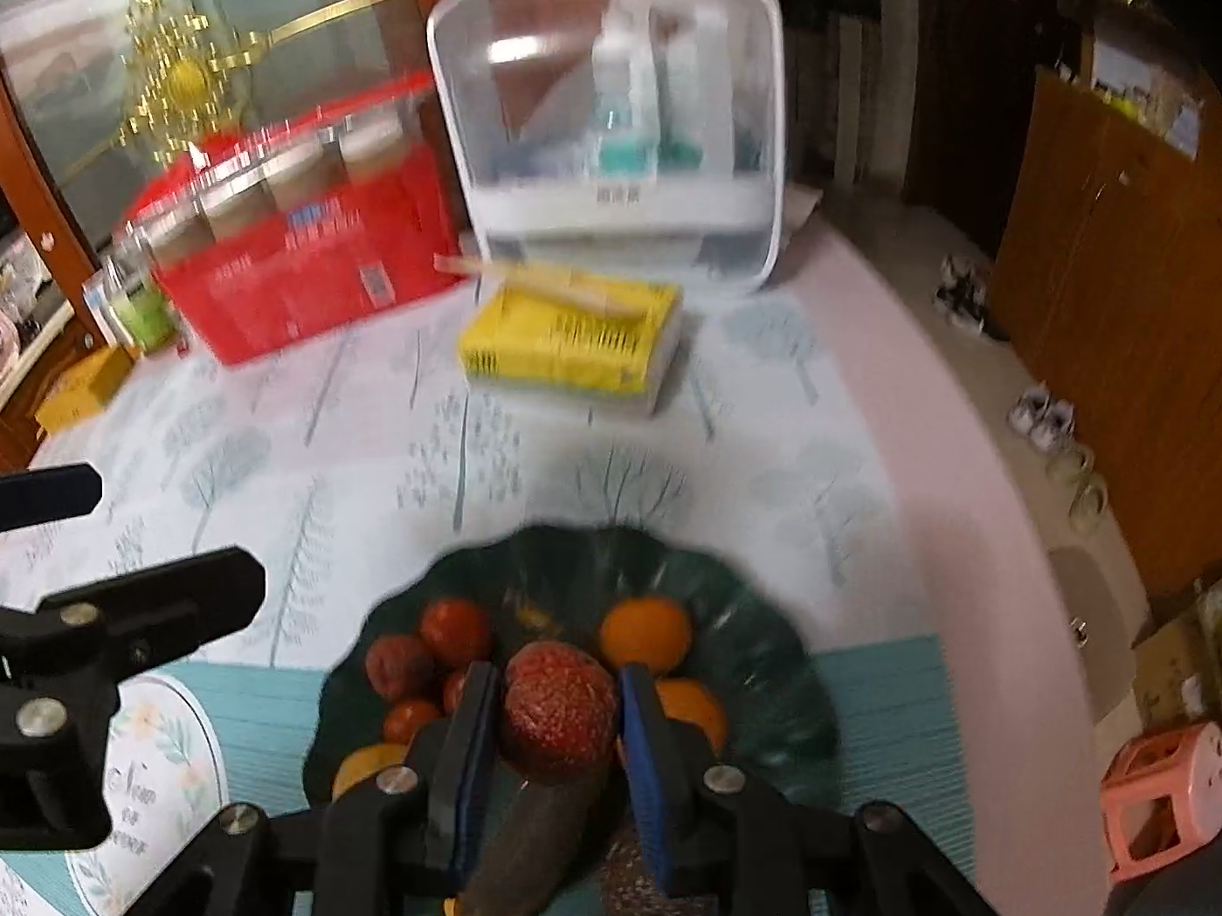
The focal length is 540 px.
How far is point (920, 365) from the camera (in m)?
0.33
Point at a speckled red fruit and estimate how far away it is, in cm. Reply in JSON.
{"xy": [557, 704], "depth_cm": 10.7}
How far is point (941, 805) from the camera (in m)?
0.18
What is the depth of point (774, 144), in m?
0.28
